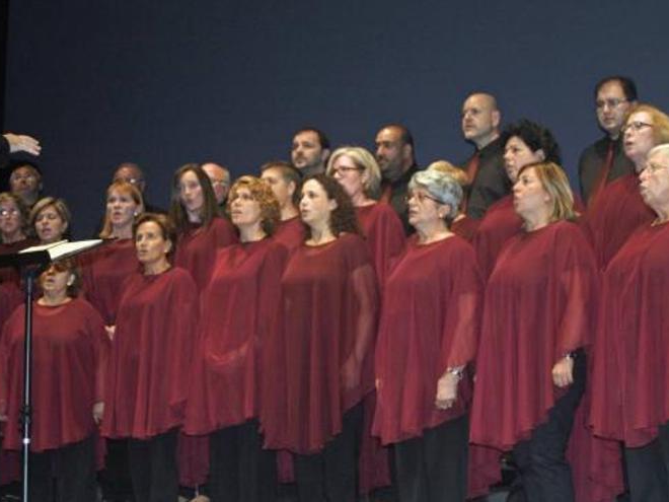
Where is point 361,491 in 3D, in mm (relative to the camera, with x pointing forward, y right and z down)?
(12510, 117, 1045)

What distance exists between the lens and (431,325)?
11.6 metres

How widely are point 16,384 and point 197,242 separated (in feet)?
3.68

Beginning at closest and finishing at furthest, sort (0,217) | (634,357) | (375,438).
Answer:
(634,357), (375,438), (0,217)

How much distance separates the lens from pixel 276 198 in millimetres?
13178

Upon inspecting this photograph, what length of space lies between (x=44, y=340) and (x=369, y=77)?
4029 millimetres

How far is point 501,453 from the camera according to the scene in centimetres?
1182

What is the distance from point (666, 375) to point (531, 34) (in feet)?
19.1

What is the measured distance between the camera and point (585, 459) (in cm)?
1123

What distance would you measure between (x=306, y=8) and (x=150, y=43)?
5.70 feet

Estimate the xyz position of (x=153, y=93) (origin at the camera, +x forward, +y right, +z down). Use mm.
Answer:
(19097, -1202, -1044)

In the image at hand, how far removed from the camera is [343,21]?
57.1 ft

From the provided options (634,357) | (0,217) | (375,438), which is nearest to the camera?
(634,357)

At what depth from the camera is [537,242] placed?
1115cm

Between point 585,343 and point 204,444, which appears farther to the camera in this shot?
point 204,444

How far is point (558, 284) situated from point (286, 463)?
2.38 meters

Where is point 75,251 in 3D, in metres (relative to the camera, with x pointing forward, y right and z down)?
(9.42, -0.85, 0.00)

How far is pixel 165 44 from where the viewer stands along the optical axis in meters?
19.0

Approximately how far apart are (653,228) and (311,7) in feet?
24.0

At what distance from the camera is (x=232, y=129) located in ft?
59.9

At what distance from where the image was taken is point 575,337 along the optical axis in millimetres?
10667

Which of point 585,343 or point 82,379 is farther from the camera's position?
point 82,379

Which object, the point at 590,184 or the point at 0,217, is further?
the point at 0,217
